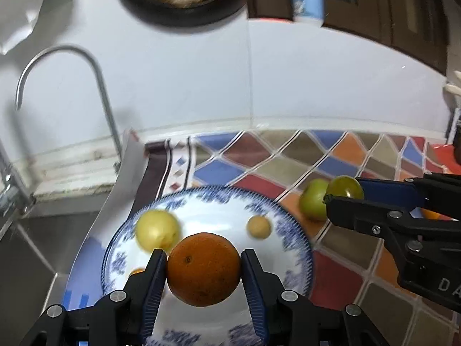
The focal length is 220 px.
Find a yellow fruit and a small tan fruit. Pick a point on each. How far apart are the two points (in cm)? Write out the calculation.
Yellow fruit: at (158, 229), depth ≈ 20.8 cm
Small tan fruit: at (259, 226), depth ≈ 22.6 cm
Difference across the image ≈ 10.2 cm
Depth difference = 22.6 − 20.8 = 1.8 cm
Distance = √(difference across the image² + depth difference²) = √(10.2² + 1.8²) = 10.4 cm
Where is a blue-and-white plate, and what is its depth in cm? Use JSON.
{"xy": [296, 242], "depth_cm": 21.5}
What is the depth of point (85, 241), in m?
0.24
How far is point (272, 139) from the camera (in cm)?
37.6
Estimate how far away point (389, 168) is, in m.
0.33
